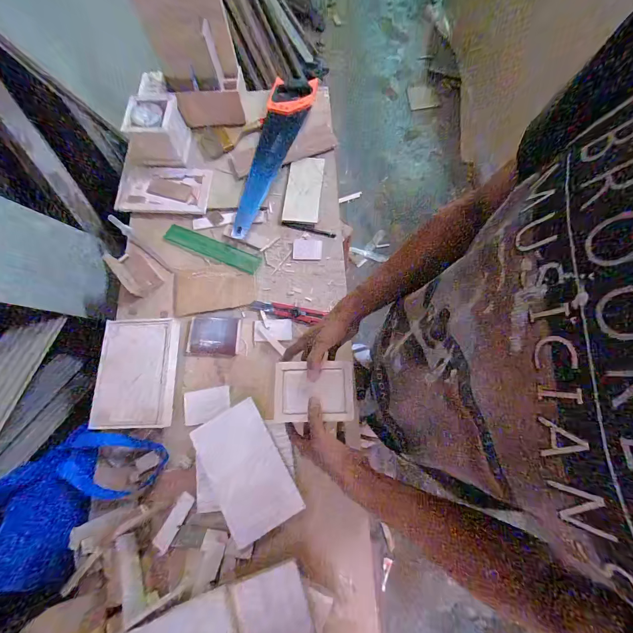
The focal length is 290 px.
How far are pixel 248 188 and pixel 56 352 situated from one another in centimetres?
62.9

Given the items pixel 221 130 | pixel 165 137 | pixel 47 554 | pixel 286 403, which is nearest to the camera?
pixel 286 403

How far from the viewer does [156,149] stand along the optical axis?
0.73m

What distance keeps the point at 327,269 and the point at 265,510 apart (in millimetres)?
504

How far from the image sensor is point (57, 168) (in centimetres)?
78.6

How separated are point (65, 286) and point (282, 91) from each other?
2.550 feet

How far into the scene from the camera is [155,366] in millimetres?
590

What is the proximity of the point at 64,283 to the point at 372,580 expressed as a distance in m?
0.92

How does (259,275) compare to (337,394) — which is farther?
(259,275)

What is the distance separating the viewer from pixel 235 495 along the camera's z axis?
553 mm

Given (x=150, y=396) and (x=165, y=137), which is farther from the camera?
(x=165, y=137)

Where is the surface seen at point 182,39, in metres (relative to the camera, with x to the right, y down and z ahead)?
(-0.339, -0.698, 0.743)

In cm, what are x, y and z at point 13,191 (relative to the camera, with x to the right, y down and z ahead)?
(-74.9, -30.8, 72.8)

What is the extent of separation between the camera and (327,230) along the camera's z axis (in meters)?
0.71

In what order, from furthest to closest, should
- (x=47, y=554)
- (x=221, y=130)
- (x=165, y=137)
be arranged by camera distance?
1. (x=221, y=130)
2. (x=165, y=137)
3. (x=47, y=554)

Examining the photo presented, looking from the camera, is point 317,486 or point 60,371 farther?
point 60,371

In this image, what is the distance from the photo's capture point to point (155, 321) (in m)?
0.61

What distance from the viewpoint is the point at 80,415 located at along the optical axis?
74.8cm

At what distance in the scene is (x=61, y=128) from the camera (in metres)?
0.77

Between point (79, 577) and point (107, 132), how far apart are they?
3.363 ft

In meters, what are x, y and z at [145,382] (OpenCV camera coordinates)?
(-0.338, 0.131, 0.584)

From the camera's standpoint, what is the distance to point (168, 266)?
0.70 metres

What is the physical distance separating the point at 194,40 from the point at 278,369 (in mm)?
853
